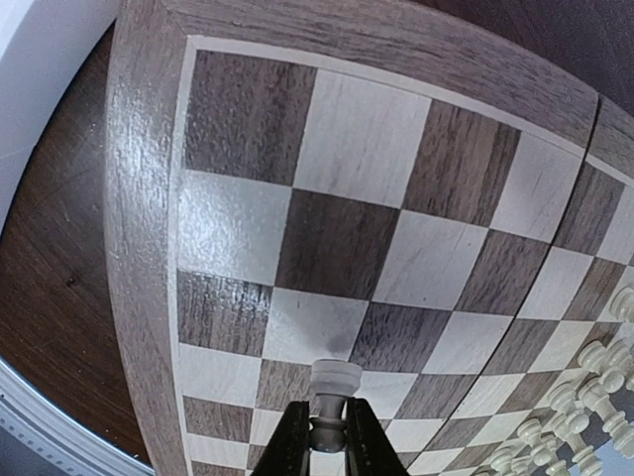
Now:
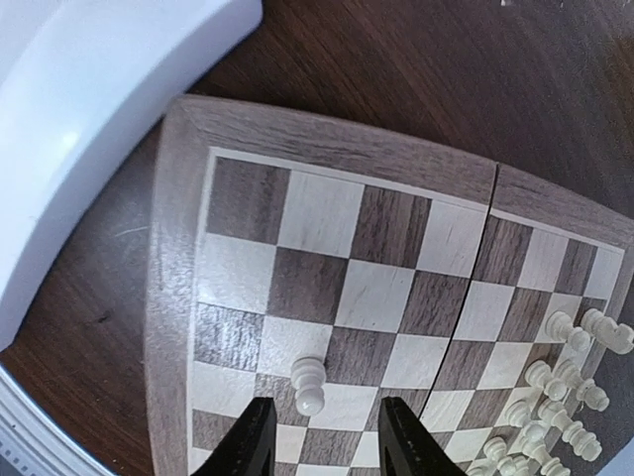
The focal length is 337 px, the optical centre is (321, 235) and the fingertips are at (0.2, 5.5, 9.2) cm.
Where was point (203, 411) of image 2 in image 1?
[196, 398]
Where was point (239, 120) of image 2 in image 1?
out of view
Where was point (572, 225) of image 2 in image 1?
out of view
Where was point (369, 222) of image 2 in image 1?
[434, 156]
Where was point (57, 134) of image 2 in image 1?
out of view
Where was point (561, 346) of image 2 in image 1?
[618, 325]
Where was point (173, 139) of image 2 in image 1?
[133, 29]
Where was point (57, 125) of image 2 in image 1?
out of view
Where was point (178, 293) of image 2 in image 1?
[148, 255]
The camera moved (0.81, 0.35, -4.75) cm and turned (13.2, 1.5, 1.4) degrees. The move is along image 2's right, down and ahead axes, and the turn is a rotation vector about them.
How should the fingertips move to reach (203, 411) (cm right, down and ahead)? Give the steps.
Match in image 1: (196, 398)
Lens distortion: large, but it has little effect on this depth
With the camera's turn undone = (196, 398) rotated by (-13.2, -1.5, -1.4) degrees = (170, 515)
Disparity in y = 515 − 411 = 104 px
Pixels from centre = 515 − 235 = 280 px
Depth = (focal length × move down − pixels from centre × move ahead) ÷ disparity = (337 × 0.35 − 280 × (-4.75)) ÷ 104 = (117.95 − (-1330)) ÷ 104 = 1447.95 ÷ 104 = 13.9 cm
Right of the camera ≈ -5.6 cm
Down from the camera ≈ 8.4 cm
Offset = (right, down, depth) − fingertips = (-5.6, 8.4, 13.9) − (0.2, 5.5, 9.2) = (-5.8, 2.9, 4.7) cm
Is that point where the fingertips would close? no
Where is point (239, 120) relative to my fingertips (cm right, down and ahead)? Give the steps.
Match in image 1: out of view, so can't triangulate
Depth ≈ 12.2 cm
Right of the camera ≈ -3.2 cm
Down from the camera ≈ -4.4 cm
Offset = (right, down, depth) − fingertips = (-3.2, -4.4, 12.2) − (0.2, 5.5, 9.2) = (-3.4, -9.9, 3.0) cm
Is that point where the fingertips would close? no
